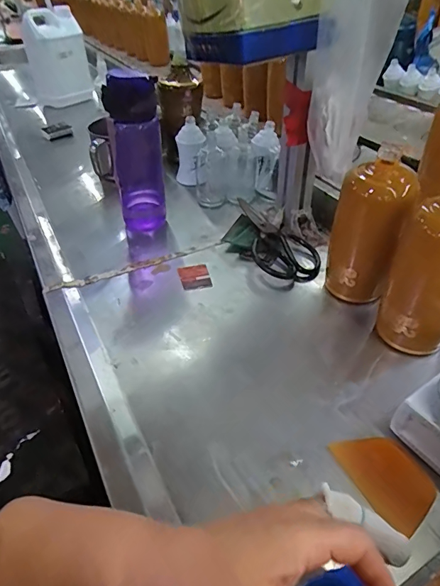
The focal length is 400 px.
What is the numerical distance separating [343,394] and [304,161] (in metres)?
0.336

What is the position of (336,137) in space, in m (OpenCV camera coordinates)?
(0.129, -0.173, 0.442)

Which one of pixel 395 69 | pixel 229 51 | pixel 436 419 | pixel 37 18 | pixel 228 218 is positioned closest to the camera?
pixel 436 419

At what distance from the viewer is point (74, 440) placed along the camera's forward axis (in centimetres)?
53.6

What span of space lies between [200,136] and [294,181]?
8.47 inches

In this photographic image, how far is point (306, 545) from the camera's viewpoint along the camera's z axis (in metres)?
0.204

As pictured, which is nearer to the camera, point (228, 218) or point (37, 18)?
point (228, 218)

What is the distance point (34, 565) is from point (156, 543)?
2.63 inches

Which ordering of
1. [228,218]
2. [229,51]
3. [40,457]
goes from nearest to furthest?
1. [229,51]
2. [40,457]
3. [228,218]

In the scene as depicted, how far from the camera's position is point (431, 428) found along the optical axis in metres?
0.335

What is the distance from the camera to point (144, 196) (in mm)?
638

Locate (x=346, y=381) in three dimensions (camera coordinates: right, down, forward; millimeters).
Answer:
(133, 93, 416)

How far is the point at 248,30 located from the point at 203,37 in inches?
2.36

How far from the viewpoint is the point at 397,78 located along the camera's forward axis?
3.382 ft

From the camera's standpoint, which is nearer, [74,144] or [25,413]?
[25,413]

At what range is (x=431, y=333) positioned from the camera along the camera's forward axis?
1.441ft

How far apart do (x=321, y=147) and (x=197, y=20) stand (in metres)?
0.183

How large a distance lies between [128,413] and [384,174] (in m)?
0.368

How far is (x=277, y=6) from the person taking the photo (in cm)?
37.8

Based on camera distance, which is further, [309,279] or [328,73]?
[309,279]

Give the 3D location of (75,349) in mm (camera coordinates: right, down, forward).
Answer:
(-174, 68, 478)

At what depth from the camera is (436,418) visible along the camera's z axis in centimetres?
33.2

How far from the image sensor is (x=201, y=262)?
0.578 m
